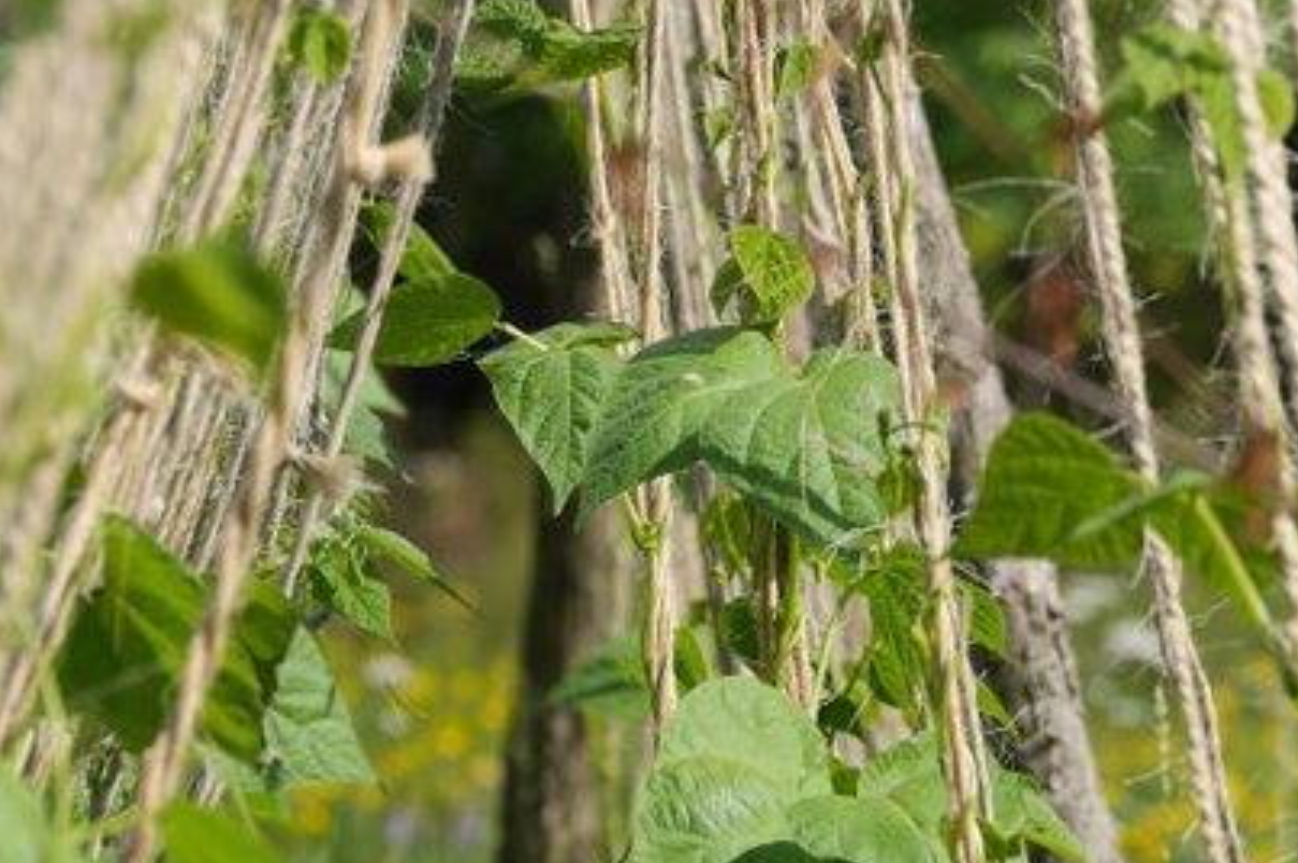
* **the green leaf at (1103, 513) depth (from camera):** 1.21 meters
* **the green leaf at (1103, 513) to the bean leaf at (555, 394) dist:** 0.28 meters
* **the green leaf at (1103, 513) length:** 0.08 meters
